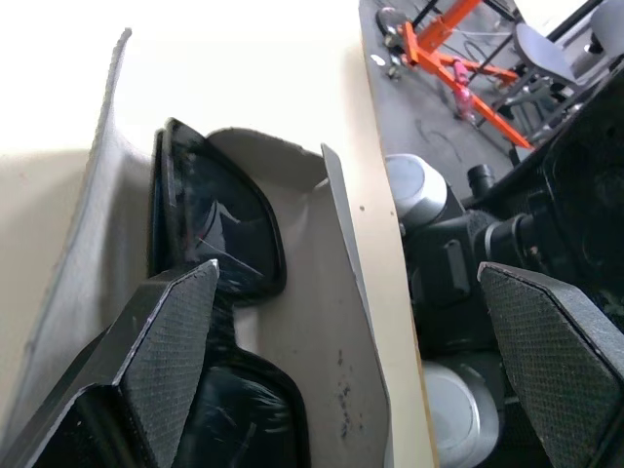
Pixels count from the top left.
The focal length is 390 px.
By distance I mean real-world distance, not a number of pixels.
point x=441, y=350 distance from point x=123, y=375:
34.5 cm
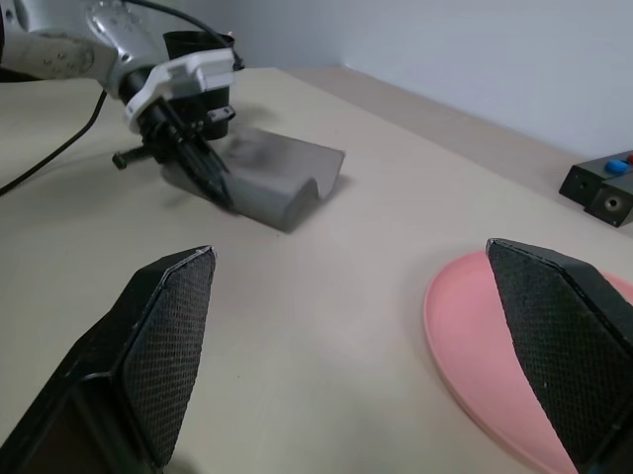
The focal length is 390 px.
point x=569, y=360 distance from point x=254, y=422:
18.1 cm
